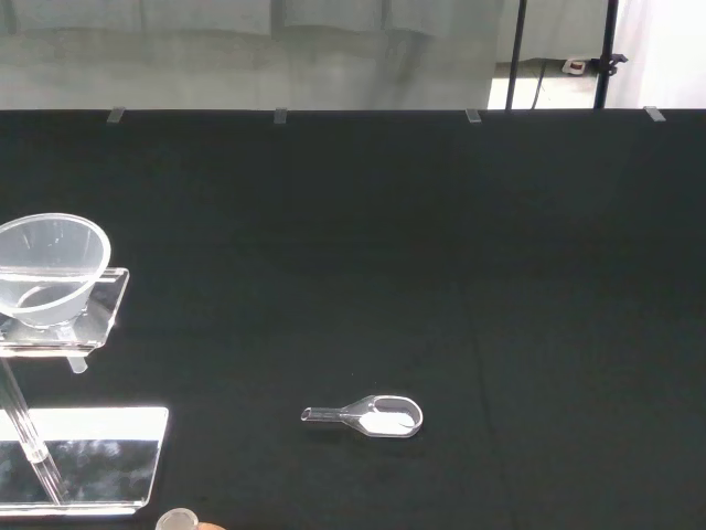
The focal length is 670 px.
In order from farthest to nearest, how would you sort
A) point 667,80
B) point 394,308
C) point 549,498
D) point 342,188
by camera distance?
1. point 667,80
2. point 342,188
3. point 394,308
4. point 549,498

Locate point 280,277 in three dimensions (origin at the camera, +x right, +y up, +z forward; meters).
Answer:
(-0.084, -0.013, 0.743)

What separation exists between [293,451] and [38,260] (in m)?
0.257

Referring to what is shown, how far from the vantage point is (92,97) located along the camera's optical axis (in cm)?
107.9

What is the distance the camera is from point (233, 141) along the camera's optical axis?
3.156ft

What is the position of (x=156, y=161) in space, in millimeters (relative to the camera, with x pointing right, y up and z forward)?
(-271, 142, 917)

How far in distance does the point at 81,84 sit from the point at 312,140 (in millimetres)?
394

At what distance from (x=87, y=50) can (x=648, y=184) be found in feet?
2.747

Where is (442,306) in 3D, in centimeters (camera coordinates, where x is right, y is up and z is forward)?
(9.2, -4.3, 71.4)

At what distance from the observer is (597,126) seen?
102.2 centimetres

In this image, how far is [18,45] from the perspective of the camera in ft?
3.361

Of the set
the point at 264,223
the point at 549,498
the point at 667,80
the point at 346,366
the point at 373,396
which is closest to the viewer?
the point at 549,498

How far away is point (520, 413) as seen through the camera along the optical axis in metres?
0.611

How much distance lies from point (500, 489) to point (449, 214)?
38.0 centimetres

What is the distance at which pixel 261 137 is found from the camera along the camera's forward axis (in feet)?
3.198

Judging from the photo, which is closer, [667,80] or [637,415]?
[637,415]

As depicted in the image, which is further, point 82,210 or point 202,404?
point 82,210

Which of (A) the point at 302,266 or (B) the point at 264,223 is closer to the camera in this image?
(A) the point at 302,266

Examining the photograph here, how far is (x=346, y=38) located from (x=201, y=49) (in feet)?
0.739

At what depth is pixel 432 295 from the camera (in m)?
0.727

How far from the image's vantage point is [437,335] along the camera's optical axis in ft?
2.242

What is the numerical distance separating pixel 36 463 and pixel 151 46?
69.6cm

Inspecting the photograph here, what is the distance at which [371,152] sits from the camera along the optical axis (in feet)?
3.116
